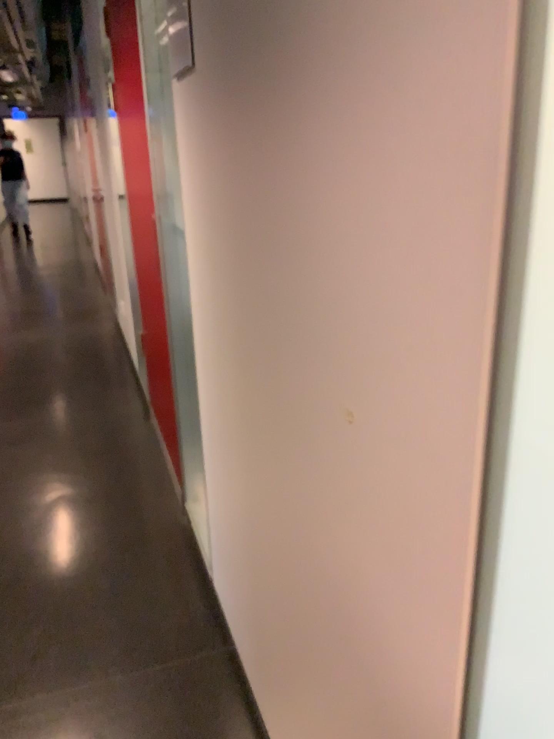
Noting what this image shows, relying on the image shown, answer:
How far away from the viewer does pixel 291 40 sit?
73 cm

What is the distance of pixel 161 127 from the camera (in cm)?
186

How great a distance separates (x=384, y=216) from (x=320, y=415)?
311 mm

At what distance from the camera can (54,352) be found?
449 centimetres

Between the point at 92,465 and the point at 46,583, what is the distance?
819mm

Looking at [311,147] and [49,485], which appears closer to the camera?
[311,147]

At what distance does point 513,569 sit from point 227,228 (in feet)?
2.73

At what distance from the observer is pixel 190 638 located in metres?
1.80

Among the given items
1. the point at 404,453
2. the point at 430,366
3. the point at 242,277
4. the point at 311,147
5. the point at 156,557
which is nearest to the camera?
the point at 430,366

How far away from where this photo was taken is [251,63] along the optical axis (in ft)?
2.89

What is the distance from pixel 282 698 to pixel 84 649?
0.81m

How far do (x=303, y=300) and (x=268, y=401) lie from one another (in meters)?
0.27

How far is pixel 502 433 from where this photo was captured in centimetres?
44

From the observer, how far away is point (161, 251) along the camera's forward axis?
7.04ft

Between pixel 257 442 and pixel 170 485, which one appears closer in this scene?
pixel 257 442

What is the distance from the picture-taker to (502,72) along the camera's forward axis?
40 centimetres

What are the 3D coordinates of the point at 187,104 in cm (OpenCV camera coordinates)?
(-19, -57, 136)

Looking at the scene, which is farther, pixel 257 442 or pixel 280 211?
pixel 257 442

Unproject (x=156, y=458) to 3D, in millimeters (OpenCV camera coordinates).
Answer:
(-555, 451, 2857)

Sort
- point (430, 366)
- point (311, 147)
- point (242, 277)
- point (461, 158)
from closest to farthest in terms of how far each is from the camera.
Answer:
point (461, 158) → point (430, 366) → point (311, 147) → point (242, 277)

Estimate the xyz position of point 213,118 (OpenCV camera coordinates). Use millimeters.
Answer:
(-115, -448, 1140)

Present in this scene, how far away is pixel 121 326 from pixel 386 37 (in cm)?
455

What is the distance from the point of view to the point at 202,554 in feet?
7.15
